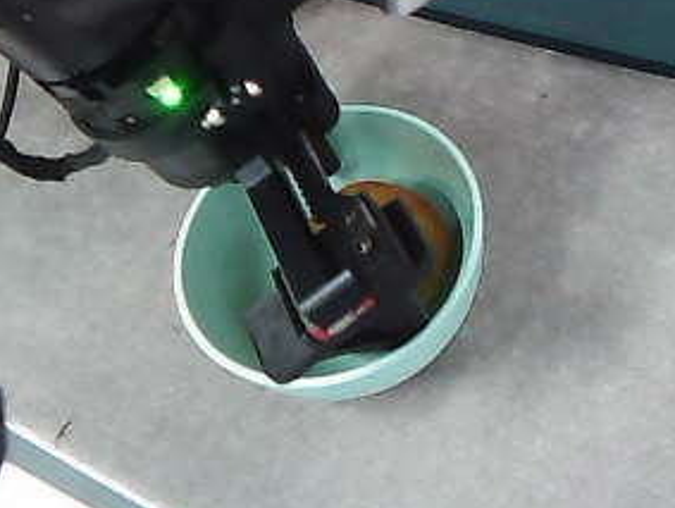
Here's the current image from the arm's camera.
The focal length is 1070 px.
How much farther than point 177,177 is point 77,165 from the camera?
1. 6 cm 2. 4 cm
1. 6 cm
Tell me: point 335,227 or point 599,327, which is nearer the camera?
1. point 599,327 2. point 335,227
2. point 335,227
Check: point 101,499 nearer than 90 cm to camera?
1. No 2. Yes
2. Yes
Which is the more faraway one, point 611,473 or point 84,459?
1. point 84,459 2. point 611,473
1. point 84,459
